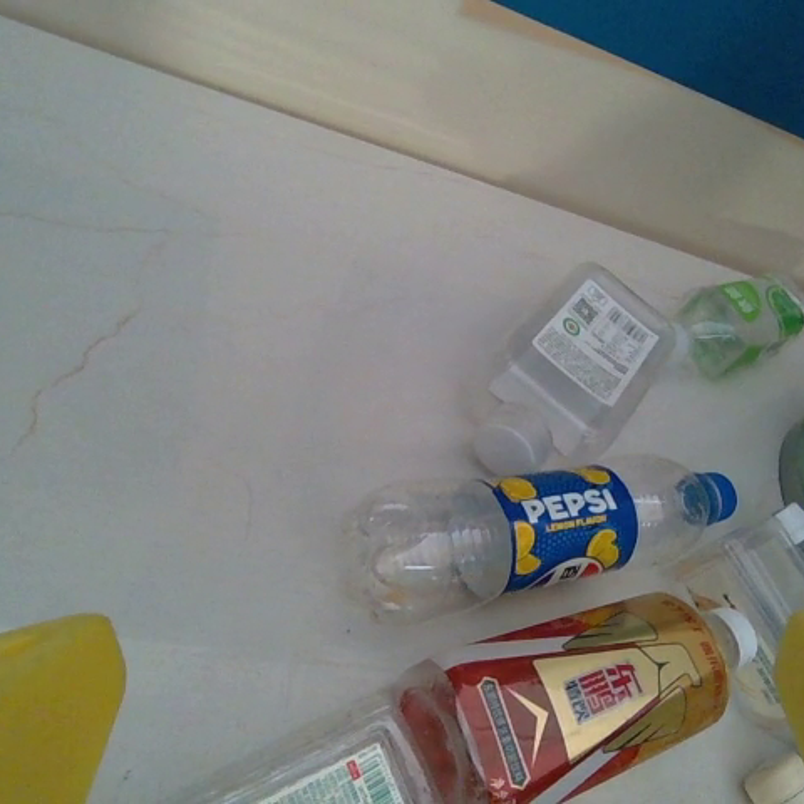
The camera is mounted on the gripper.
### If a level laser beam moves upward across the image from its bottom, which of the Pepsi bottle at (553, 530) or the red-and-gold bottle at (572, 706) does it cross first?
the red-and-gold bottle

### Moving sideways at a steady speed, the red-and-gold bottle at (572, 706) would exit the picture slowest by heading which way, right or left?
left

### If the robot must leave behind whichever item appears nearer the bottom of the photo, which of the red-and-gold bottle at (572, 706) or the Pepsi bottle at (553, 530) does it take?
the Pepsi bottle

